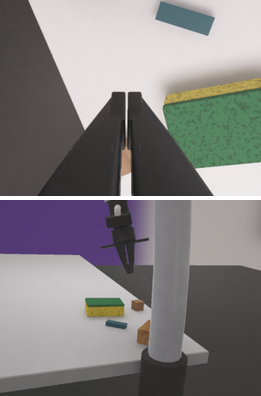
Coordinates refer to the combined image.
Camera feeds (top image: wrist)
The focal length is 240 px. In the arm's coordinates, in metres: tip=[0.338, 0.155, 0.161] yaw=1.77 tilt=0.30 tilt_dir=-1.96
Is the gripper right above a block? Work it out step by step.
Block: pixel (184, 18)
Spot straight below the gripper: (157, 60)
Error right in the picture ≈ 0.026 m
Error up in the picture ≈ 0.044 m
Picture right, in the arm's axes = (cos(yaw), sin(yaw)) = (cos(1.77), sin(1.77)) = (-0.198, 0.980)
Picture up, in the arm's axes = (-sin(yaw), cos(yaw)) = (-0.980, -0.198)
Move = error right × picture right + error up × picture up = 0.026 × (-0.198, 0.980) + 0.044 × (-0.980, -0.198) = (-0.048, 0.017) m
New position = tip + move = (0.338, 0.155) + (-0.048, 0.017) = (0.290, 0.172) m
Distance to move = √((-0.048)² + 0.017²) = 0.051 m
Lined up (within 0.02 m)? 0.051 ≥ 0.02, so no
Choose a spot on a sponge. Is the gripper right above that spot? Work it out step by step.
Sponge: pixel (232, 123)
Spot straight below the gripper: (157, 60)
Error right in the picture ≈ 0.072 m
Error up in the picture ≈ -0.046 m
Picture right, in the arm's axes = (cos(yaw), sin(yaw)) = (cos(1.77), sin(1.77)) = (-0.198, 0.980)
Picture up, in the arm's axes = (-sin(yaw), cos(yaw)) = (-0.980, -0.198)
Move = error right × picture right + error up × picture up = 0.072 × (-0.198, 0.980) + (-0.046) × (-0.980, -0.198) = (0.031, 0.080) m
New position = tip + move = (0.338, 0.155) + (0.031, 0.080) = (0.369, 0.235) m
Distance to move = √(0.031² + 0.080²) = 0.086 m
Lined up (within 0.02 m)? 0.086 ≥ 0.02, so no
